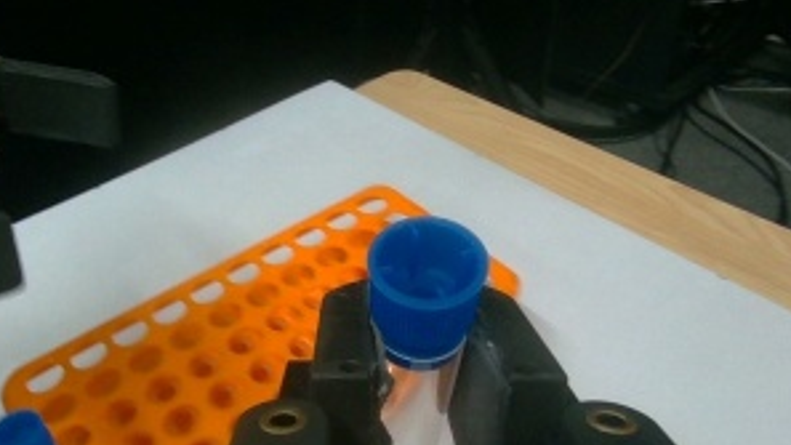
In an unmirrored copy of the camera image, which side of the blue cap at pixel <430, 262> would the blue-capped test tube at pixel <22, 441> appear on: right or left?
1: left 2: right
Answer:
1
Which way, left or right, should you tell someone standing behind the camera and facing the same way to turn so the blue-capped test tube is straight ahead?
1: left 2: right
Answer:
1
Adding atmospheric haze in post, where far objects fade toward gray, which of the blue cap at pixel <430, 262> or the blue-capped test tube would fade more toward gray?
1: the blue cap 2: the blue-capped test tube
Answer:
2
